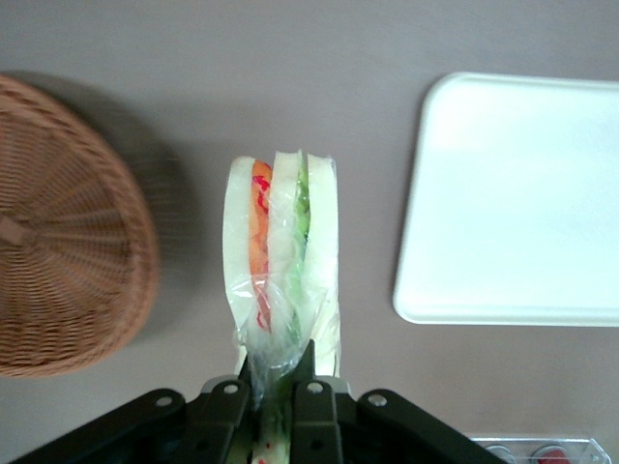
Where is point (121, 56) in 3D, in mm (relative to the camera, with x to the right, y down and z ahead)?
(-164, -155, 320)

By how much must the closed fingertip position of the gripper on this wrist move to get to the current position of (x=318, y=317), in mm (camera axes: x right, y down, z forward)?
(15, -21, -15)

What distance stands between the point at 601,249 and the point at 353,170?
0.299 m

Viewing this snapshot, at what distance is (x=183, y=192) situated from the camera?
1.209 ft

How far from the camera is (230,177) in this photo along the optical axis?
14.5 cm

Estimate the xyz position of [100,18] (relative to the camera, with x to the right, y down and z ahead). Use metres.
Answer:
(-0.176, -0.181, 0.309)

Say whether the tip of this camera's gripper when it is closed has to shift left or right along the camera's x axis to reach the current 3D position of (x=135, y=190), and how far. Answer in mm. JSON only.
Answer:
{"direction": "left", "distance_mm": 134}

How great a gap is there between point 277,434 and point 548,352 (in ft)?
1.561

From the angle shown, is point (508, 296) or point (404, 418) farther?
point (508, 296)

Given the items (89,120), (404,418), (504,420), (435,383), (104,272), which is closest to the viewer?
(404,418)

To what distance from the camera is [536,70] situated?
1.121ft

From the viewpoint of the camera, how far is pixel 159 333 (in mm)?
430

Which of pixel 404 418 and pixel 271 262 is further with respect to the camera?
pixel 271 262

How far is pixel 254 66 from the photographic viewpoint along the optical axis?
12.97 inches

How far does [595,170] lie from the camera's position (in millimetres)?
382

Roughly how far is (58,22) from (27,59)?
42 mm

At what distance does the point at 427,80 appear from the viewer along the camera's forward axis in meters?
0.341

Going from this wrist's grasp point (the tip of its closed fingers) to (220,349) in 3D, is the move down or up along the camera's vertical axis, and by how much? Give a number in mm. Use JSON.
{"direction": "down", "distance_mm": 81}

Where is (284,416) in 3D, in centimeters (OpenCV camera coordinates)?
(-0.9, 5.9, 12.3)

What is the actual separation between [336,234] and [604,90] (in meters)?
0.366

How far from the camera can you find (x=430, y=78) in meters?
0.340

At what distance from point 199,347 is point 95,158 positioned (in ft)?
0.805

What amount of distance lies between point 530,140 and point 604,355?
31.4 cm

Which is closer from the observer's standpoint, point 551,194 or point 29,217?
point 29,217

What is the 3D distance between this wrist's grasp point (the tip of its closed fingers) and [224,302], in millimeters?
270

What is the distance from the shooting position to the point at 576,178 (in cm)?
38.4

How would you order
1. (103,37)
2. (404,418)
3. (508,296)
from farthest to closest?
(508,296), (103,37), (404,418)
